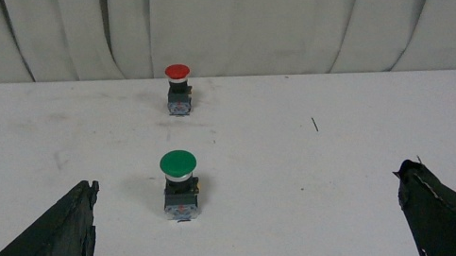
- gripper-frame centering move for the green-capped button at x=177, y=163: 1.4 inches to the left and 7.2 inches down
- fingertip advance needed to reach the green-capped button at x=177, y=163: 8.9 inches
